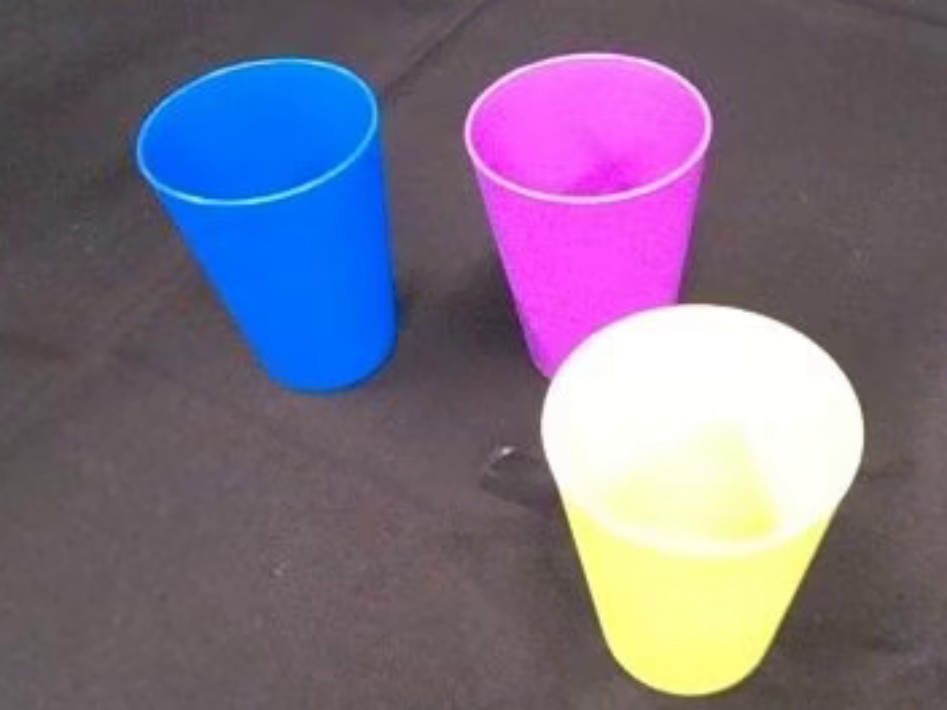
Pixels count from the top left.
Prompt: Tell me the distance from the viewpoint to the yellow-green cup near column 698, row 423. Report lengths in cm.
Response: The camera is 25.0 cm from the yellow-green cup near column 698, row 423.

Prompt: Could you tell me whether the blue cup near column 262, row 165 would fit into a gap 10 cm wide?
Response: yes

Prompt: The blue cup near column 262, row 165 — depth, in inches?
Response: Estimated at 12.3 in.

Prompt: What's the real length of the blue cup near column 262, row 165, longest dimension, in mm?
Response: close to 92 mm

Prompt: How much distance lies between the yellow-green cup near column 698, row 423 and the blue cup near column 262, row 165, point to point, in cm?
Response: Somewhere around 15.9 cm.

